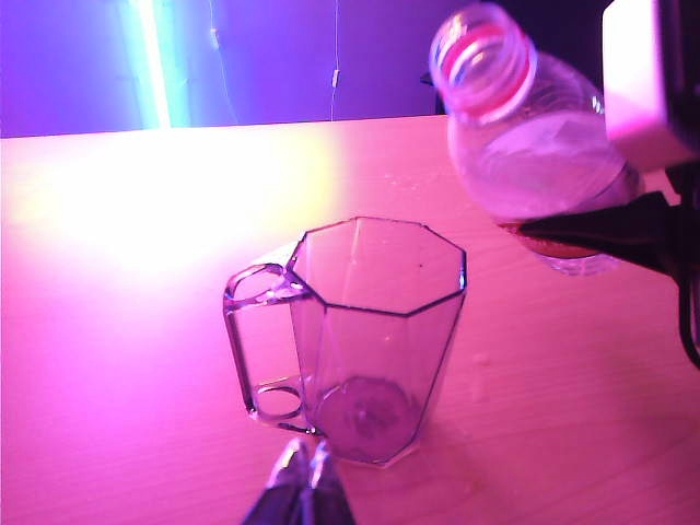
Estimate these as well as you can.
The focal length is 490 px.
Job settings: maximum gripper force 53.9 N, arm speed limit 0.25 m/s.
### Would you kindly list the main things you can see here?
There is a clear faceted mug with a handle, a clear plastic bottle held by a dark gripper, another gripper's tips at the bottom edge, and a glowing light strip on the wall.

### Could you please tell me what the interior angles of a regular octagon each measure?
Each interior angle of a regular octagon measures 135 degrees.

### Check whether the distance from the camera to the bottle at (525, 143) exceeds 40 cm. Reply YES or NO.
NO.

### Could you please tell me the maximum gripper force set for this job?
53.9 N

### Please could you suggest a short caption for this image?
Robot grippers at a pink-lit table

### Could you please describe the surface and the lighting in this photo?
It is a light wood-grain tabletop lit in pink and purple, with a bright glow toward the back left.

